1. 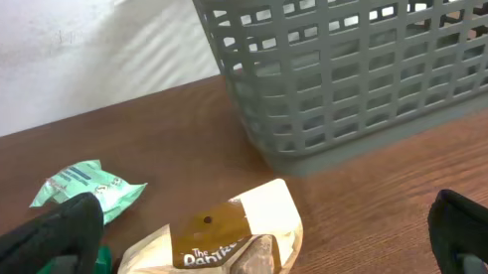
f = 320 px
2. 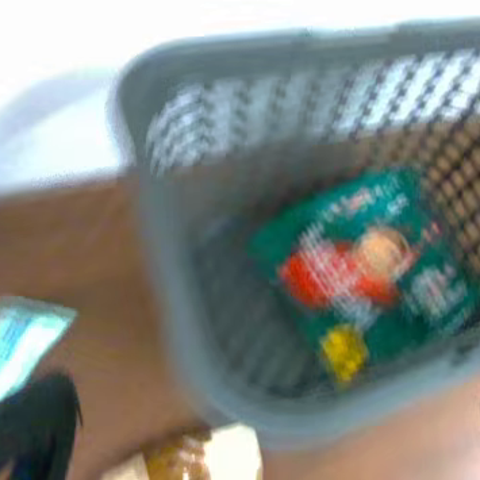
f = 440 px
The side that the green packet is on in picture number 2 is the right.
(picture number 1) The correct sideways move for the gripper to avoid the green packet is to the right.
